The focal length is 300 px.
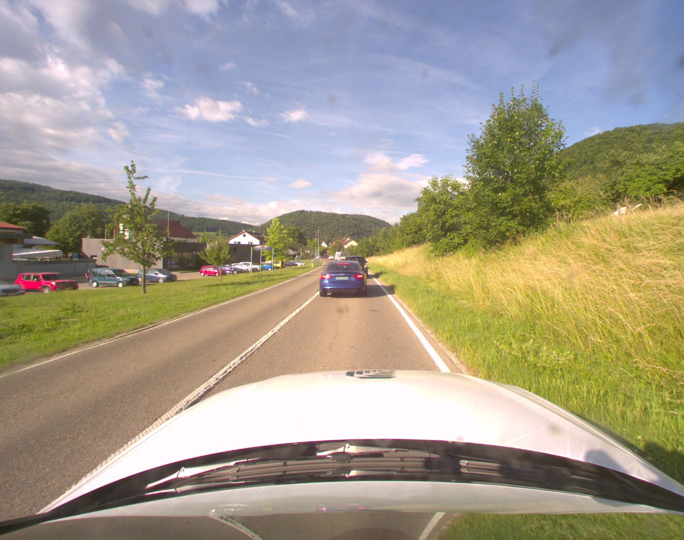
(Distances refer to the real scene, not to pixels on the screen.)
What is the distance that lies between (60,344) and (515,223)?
618 inches

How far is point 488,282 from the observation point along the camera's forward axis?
840 centimetres

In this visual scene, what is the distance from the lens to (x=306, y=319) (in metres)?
7.44

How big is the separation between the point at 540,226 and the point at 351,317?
36.4 feet

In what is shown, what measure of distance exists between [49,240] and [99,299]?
6468cm

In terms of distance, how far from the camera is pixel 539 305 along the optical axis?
20.0 feet

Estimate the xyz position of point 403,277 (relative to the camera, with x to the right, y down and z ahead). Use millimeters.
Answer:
(3783, 451, 17794)

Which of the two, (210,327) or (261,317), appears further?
(261,317)

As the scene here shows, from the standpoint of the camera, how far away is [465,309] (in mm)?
7136

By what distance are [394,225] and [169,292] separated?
1517 inches

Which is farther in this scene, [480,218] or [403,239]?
[403,239]

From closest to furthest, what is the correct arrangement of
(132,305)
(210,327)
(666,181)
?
(210,327)
(132,305)
(666,181)

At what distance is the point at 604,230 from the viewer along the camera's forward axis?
7.68 m

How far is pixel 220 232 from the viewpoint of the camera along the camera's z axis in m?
28.3

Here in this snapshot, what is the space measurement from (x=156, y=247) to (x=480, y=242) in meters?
18.7

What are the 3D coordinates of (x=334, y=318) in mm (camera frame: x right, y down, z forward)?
(-135, 1181, 7522)

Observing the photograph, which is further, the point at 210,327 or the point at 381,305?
the point at 381,305

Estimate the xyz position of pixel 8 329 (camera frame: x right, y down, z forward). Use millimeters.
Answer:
(-8244, 1448, 8379)

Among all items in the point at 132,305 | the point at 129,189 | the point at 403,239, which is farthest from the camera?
the point at 403,239

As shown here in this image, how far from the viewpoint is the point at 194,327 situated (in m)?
6.80

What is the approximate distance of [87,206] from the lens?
81990mm

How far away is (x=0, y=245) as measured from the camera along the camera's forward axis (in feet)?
111

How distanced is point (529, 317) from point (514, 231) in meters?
10.1
